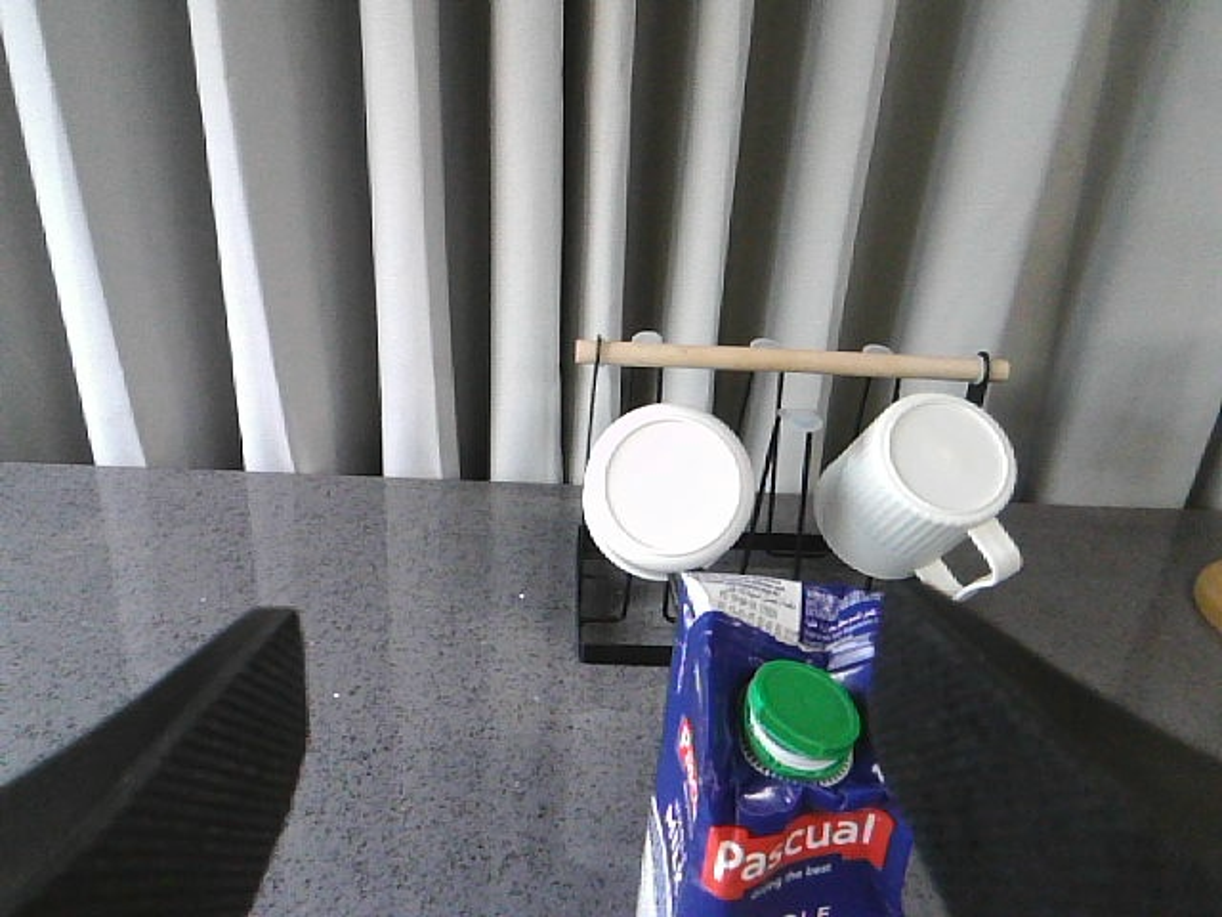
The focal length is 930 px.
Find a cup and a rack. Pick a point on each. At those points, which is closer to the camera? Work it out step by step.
Cup: pixel (923, 482), depth ~ 47.3 cm
Rack: pixel (613, 593), depth ~ 59.5 cm
Depths: 47.3 < 59.5
Closer: cup
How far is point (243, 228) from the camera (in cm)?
63.2
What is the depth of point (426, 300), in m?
0.656
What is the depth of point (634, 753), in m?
0.487
